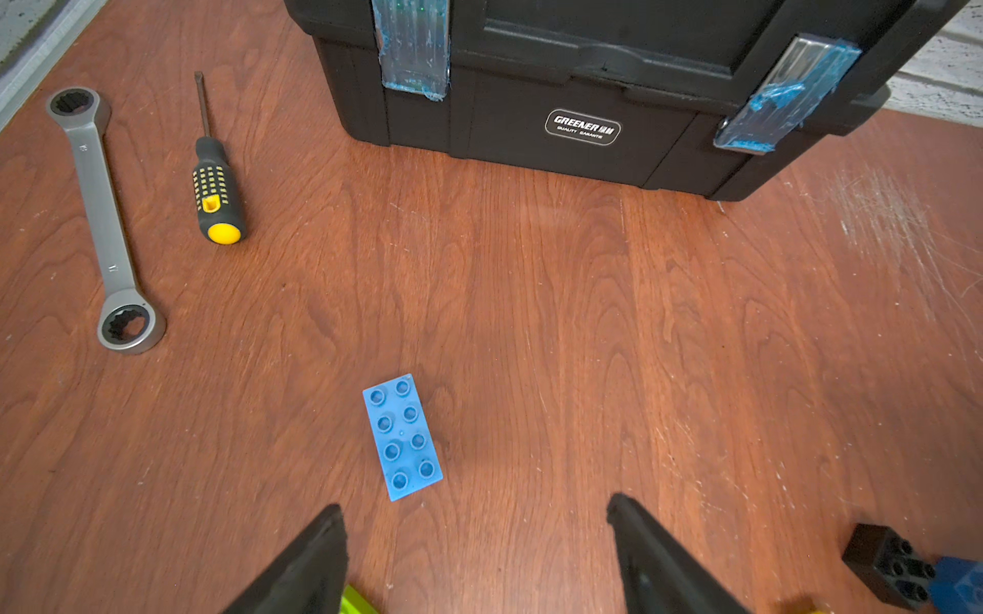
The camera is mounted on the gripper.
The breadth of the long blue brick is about 3 cm.
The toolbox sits 25 cm from the camera.
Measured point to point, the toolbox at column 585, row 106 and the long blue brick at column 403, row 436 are 24 cm apart.
